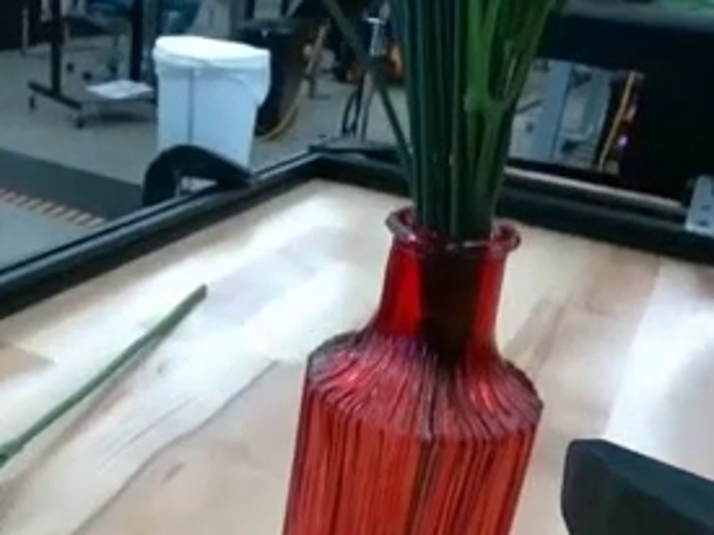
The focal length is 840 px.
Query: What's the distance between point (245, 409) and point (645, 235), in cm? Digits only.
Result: 39.2
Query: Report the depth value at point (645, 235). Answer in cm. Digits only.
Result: 64.5
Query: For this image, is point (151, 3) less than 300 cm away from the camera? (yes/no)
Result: no
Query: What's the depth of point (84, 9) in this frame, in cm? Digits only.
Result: 486.6
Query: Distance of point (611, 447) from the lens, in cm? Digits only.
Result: 10.7
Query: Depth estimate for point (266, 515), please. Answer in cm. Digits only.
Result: 28.9
